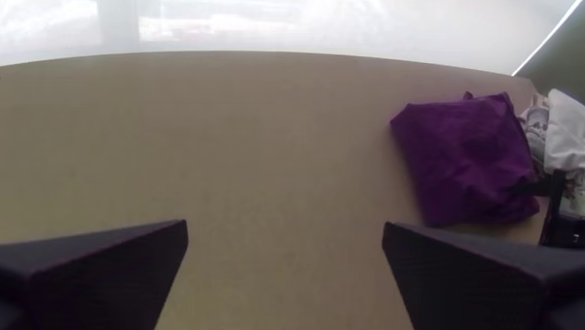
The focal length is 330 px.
Prompt: How far is the shirt at <465, 159> to the surface at <188, 36>?
Response: The straight-line distance between the shirt at <465, 159> and the surface at <188, 36> is 630 millimeters.

Prompt: Say which is nearer to the lens: the shirt at <465, 159> or the surface at <520, 114>.
Response: When the shirt at <465, 159> and the surface at <520, 114> are compared by distance to the camera, the closer is the shirt at <465, 159>.

Prompt: The surface at <425, 9> to the surface at <334, 71>, how far?
Response: From the surface at <425, 9> to the surface at <334, 71> it is 438 millimeters.

Prompt: I need to know which of the surface at <188, 36> and the surface at <312, 49> is farther from the camera.
Response: Of the surface at <188, 36> and the surface at <312, 49>, the one sitting further away is the surface at <312, 49>.

Prompt: I want to know how far the surface at <459, 120> is from the surface at <520, 114>.
Response: From the surface at <459, 120> to the surface at <520, 114> it is 348 millimeters.

